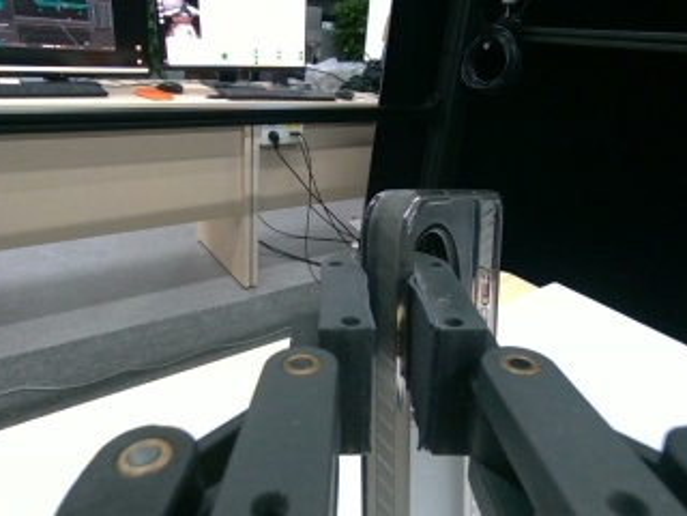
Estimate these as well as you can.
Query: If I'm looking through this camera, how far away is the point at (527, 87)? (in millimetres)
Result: 1294 millimetres
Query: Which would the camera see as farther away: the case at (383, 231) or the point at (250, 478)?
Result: the case at (383, 231)
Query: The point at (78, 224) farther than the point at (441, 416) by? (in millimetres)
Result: 1399 millimetres
